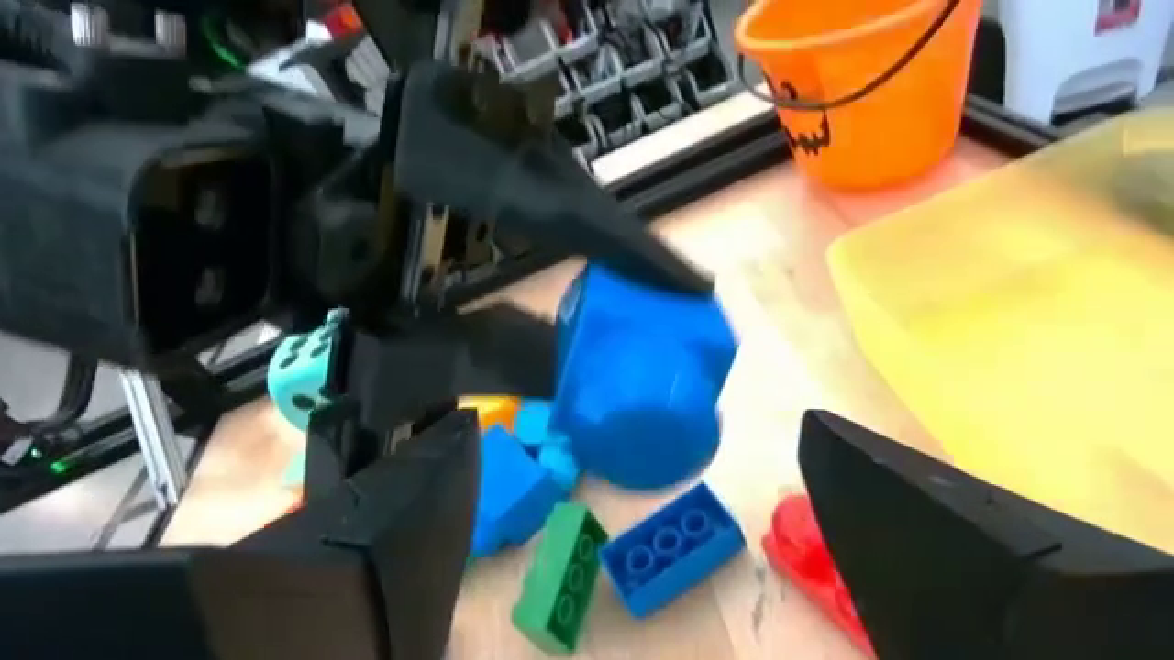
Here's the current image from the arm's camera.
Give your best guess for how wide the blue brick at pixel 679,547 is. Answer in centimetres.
Probably around 3.6 centimetres.
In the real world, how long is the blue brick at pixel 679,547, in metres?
Looks like 0.063 metres.
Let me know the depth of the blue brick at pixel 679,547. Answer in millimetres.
273 millimetres from the camera.
